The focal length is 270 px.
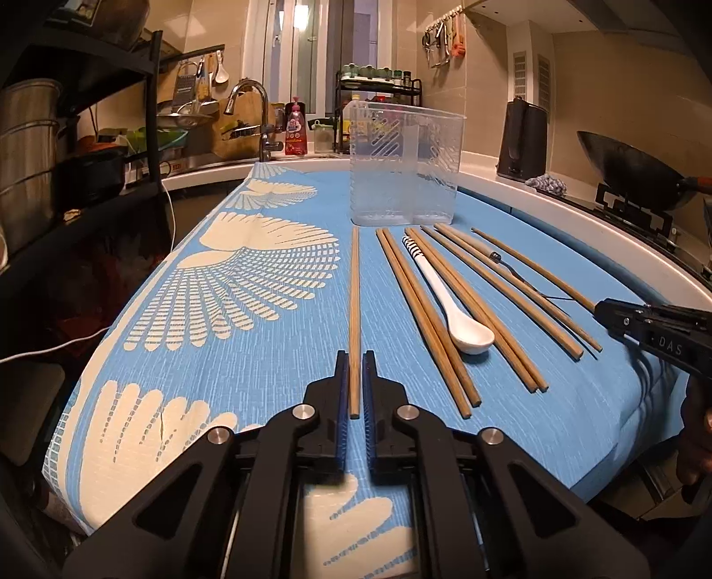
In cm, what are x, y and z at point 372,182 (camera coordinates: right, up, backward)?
(2.0, 13.3, -32.0)

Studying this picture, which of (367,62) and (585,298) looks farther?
(367,62)

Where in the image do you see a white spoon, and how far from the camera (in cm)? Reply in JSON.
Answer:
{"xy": [450, 307], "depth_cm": 16.7}

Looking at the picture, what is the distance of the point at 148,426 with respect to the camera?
83 millimetres

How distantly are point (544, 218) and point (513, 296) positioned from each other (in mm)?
297

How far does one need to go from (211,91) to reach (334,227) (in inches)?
49.71

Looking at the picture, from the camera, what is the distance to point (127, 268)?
614 mm

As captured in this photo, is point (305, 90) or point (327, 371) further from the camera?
point (305, 90)

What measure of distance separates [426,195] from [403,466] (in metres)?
0.33

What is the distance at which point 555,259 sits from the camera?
271 mm

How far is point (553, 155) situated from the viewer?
0.80 metres

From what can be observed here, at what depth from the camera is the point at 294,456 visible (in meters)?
0.06

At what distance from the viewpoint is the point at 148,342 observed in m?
0.13

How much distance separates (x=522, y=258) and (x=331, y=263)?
206 millimetres

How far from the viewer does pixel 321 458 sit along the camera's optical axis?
0.07 m

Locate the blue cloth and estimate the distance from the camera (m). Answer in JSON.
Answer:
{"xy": [267, 356], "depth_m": 0.136}

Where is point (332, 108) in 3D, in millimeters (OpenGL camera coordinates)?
(-124, 934, -1189)

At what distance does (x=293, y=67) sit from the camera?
1048 millimetres

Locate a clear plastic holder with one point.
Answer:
(403,165)

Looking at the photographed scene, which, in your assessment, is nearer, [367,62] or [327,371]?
[327,371]
